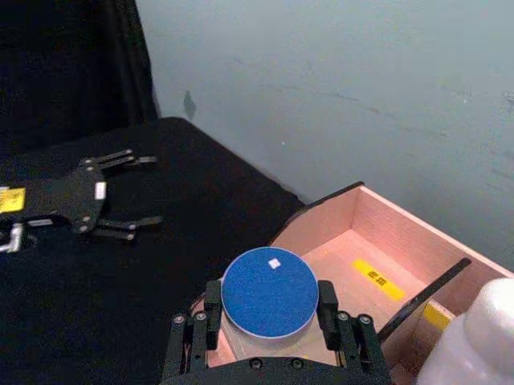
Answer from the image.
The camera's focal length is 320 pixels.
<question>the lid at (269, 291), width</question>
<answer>4.6 cm, roughly.</answer>
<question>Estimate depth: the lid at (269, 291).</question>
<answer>15.1 cm from the camera.</answer>
